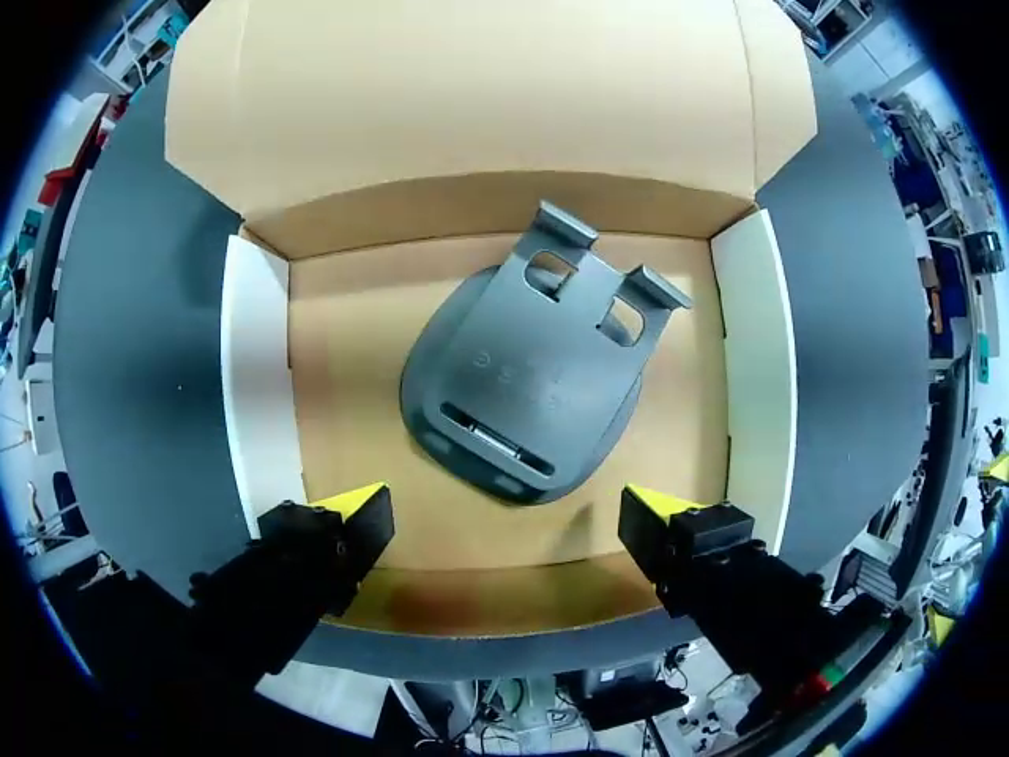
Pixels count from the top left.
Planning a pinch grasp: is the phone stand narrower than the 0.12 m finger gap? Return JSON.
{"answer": true}
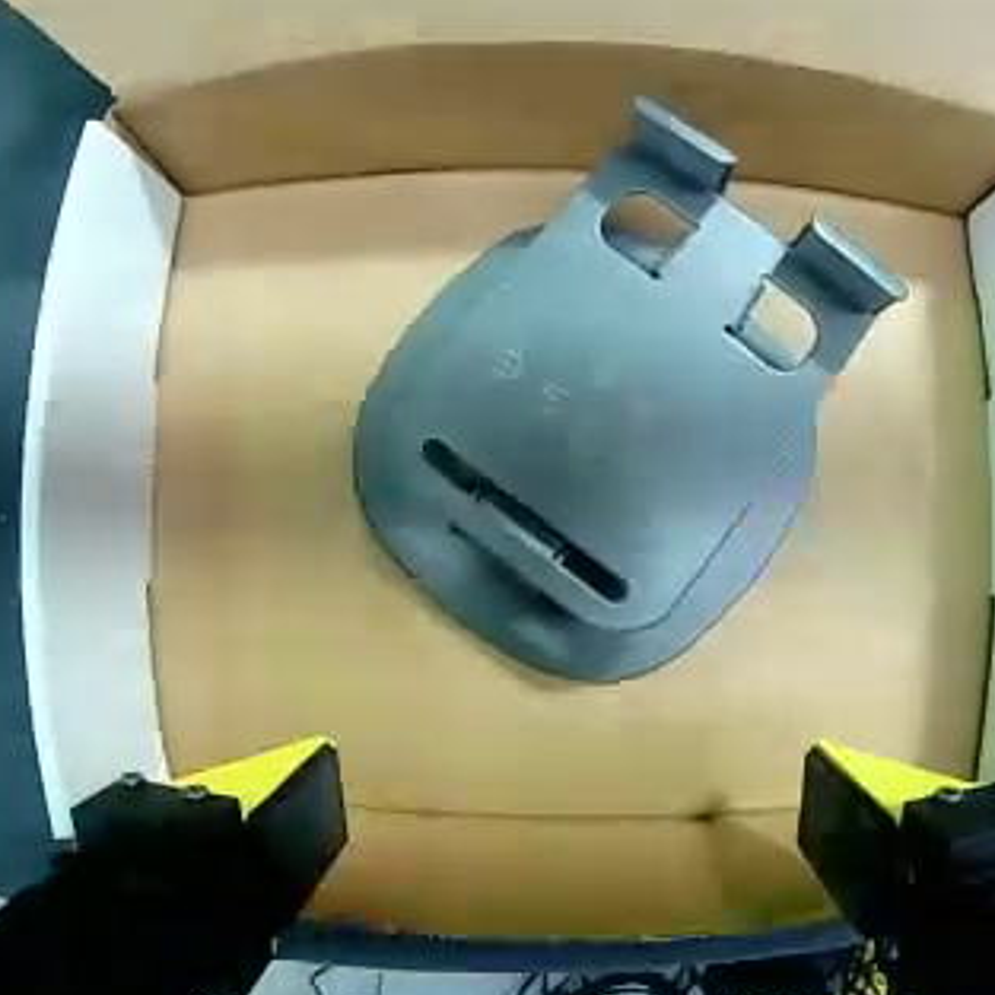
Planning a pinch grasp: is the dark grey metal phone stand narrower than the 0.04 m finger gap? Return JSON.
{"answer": false}
